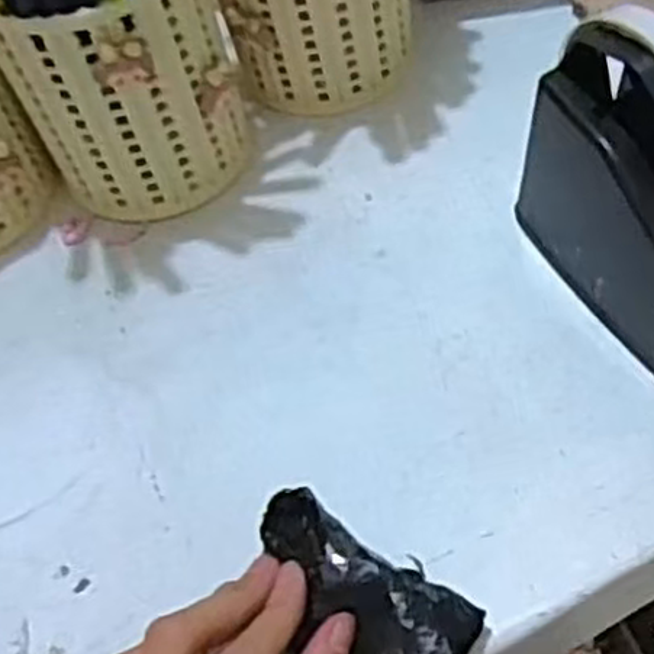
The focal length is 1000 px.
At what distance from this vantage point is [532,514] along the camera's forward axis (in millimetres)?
322

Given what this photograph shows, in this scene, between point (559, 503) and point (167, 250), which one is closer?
point (559, 503)

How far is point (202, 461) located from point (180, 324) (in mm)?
62

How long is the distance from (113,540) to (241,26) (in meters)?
0.208

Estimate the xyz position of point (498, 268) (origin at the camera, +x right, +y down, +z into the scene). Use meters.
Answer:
(0.066, -0.022, 0.382)

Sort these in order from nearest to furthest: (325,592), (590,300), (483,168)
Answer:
(325,592) → (590,300) → (483,168)

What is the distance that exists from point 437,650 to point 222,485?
0.339ft

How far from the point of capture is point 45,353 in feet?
1.307

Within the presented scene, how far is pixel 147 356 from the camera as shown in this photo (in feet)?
1.271

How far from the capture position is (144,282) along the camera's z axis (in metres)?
0.410

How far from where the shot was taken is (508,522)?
0.322 m

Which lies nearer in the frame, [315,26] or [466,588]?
[466,588]

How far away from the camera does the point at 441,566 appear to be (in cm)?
31.7

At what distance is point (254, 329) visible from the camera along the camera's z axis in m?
0.386

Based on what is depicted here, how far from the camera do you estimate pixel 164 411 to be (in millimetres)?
371

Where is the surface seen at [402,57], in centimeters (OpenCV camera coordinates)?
(3.4, -12.0, 44.5)

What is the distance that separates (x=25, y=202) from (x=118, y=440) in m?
0.123

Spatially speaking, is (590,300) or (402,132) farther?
(402,132)

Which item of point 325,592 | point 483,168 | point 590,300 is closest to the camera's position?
point 325,592

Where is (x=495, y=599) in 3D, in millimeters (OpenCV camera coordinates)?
(52, 85, 307)

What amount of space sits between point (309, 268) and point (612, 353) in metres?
0.123

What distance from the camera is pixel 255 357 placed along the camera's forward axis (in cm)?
37.9

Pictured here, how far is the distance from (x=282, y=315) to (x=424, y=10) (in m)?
0.182
